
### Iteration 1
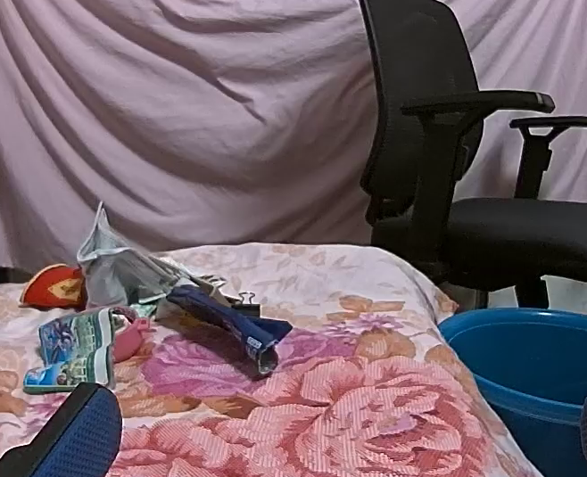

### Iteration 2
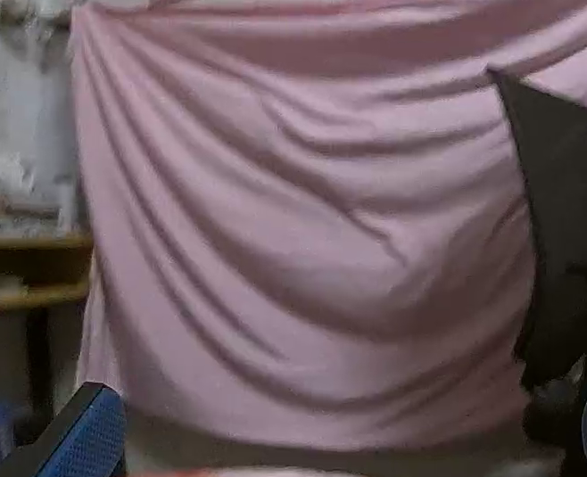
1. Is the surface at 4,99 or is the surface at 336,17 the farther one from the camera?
The surface at 4,99.
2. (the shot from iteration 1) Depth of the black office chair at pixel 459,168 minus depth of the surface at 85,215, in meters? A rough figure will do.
About -0.56 metres.
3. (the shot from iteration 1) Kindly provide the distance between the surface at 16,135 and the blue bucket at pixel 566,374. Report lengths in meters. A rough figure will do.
About 1.34 metres.
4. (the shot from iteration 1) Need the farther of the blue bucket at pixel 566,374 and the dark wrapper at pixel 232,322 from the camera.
The blue bucket.
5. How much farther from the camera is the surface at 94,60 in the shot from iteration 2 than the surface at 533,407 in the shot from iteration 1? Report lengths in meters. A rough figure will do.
1.00 metres.
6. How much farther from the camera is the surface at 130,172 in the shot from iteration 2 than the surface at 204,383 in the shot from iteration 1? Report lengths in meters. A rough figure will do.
1.01 metres.
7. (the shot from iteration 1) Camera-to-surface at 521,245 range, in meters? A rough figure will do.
About 0.76 metres.
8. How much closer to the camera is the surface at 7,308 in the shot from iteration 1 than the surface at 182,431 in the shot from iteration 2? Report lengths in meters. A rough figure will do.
0.92 metres.
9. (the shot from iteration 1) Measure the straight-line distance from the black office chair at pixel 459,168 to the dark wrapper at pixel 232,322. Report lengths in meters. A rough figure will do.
About 0.54 metres.
